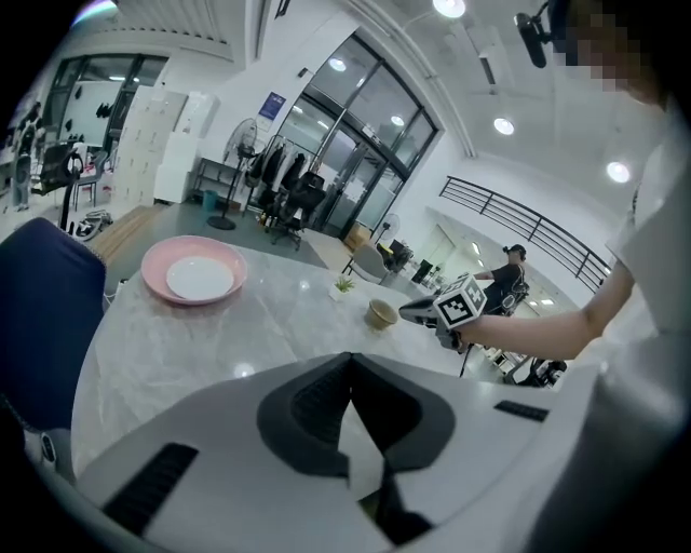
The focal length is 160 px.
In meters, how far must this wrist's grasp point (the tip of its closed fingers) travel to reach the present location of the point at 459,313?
0.26

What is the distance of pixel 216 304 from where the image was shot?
0.970ft

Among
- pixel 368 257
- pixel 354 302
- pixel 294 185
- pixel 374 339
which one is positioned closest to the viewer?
pixel 374 339

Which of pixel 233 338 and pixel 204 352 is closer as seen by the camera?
pixel 204 352

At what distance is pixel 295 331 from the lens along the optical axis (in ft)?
1.19

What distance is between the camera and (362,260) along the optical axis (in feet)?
5.90

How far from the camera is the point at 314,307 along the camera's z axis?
47.1cm

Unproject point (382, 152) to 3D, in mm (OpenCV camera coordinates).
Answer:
(866, -3071, 3470)

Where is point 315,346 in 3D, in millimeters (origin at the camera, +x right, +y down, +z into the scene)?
(-75, 165, 359)

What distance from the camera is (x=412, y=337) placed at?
2.017ft

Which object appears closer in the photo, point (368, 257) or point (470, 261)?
point (368, 257)

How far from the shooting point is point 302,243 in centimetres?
291.9

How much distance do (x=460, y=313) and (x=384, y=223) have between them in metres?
4.48

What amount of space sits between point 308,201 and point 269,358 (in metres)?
2.29

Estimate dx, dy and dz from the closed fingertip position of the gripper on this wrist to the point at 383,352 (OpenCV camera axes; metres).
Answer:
(0.099, 0.178, 0.346)

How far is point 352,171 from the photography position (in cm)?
353.6

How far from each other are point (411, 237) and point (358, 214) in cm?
210.2

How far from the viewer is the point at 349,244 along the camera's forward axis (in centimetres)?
433.0

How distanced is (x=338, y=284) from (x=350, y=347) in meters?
0.21

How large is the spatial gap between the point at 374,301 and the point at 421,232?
5599 millimetres

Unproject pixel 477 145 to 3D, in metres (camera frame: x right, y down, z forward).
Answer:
(4.101, -4.131, 3.494)

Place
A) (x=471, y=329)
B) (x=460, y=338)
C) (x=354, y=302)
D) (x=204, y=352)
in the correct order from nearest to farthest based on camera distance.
(x=204, y=352)
(x=471, y=329)
(x=460, y=338)
(x=354, y=302)

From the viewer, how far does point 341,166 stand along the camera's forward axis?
134.82 inches

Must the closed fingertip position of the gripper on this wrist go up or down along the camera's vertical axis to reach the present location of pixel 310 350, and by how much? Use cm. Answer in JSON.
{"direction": "down", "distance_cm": 11.4}

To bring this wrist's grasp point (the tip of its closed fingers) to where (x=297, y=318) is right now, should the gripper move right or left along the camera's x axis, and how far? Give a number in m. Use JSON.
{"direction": "left", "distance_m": 0.137}

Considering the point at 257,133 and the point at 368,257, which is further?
the point at 257,133

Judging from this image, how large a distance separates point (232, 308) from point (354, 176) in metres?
4.23
